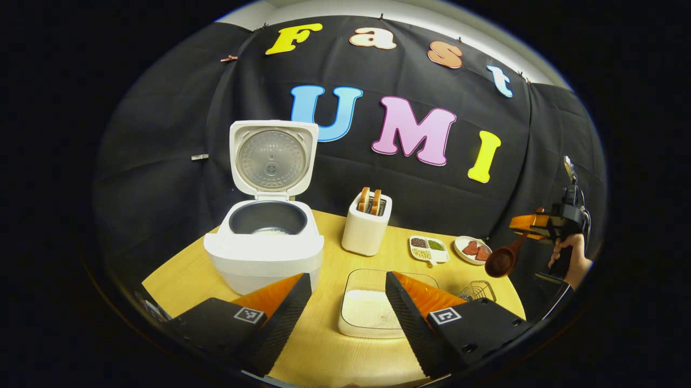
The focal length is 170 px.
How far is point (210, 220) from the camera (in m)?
0.797
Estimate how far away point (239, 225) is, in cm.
39.0
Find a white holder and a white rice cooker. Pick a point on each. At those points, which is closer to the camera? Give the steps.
White holder: at (367, 229), depth: about 48.9 cm
White rice cooker: at (264, 253), depth: about 23.9 cm
Comparison: 23.9 < 48.9
Closer to the camera: white rice cooker
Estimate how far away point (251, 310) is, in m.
0.069
